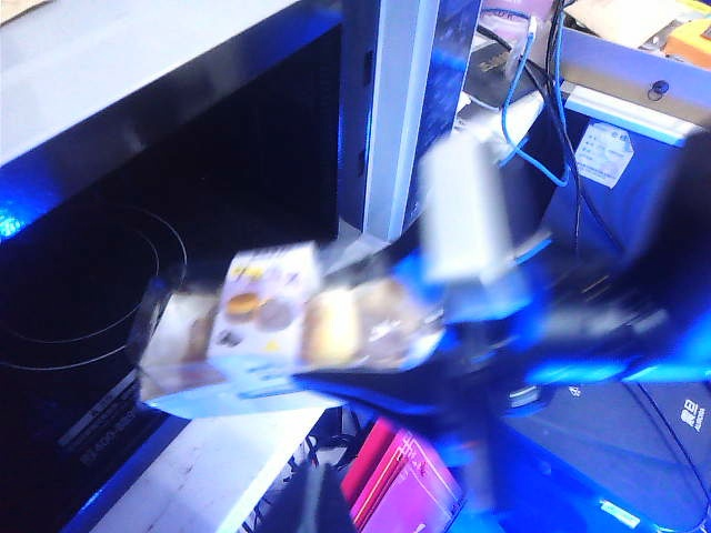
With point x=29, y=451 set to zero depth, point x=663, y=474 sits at 31.3 centimetres.
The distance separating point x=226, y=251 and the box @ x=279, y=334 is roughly 21.7 centimetres.
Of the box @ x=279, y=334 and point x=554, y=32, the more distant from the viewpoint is point x=554, y=32.
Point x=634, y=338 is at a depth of 21.6 centimetres.
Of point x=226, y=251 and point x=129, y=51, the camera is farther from point x=226, y=251.
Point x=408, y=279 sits 25.1 centimetres from the camera.
